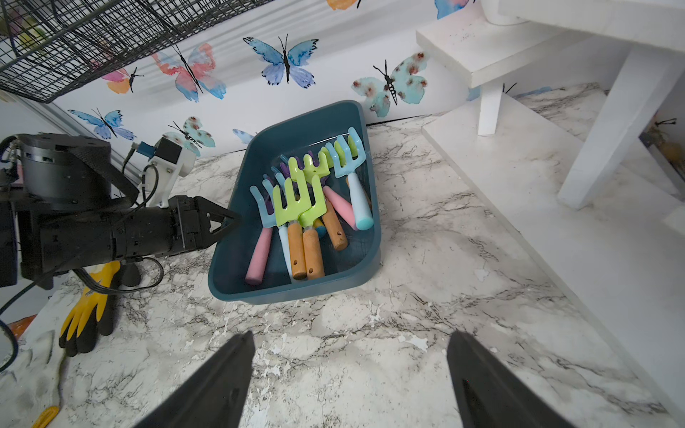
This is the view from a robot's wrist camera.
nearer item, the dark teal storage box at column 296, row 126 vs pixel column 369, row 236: Pixel column 369, row 236.
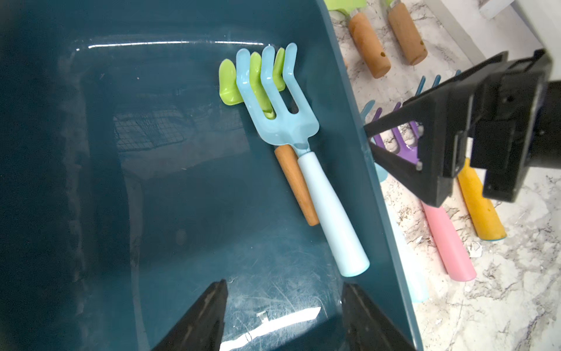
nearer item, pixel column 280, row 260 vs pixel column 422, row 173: Pixel column 422, row 173.
